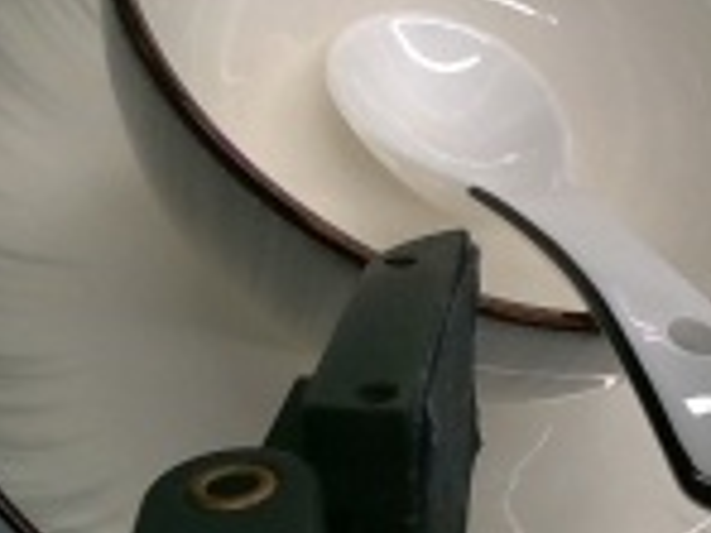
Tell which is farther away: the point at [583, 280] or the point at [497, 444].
the point at [497, 444]
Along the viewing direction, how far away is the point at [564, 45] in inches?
7 inches
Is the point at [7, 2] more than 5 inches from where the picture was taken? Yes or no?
yes
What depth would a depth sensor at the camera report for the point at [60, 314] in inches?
7 inches
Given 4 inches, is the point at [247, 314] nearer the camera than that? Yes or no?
no
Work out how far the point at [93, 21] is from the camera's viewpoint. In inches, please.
8 inches
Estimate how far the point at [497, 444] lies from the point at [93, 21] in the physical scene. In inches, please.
4 inches
